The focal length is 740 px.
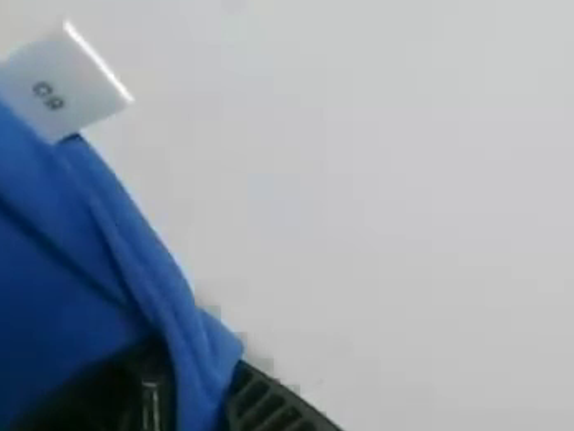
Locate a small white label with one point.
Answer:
[61,88]

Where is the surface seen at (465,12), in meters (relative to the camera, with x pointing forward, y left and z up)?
(0.333, -0.078, 0.089)

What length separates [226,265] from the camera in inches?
15.94

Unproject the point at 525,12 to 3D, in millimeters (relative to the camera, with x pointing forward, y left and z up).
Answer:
(333, -103, 88)

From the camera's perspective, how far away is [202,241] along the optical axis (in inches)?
15.65

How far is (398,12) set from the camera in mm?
335

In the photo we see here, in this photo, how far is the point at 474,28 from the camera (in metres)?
0.338

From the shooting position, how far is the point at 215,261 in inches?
15.92

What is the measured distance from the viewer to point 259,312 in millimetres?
417

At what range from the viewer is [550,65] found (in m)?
0.336

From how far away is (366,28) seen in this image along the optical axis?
13.43 inches
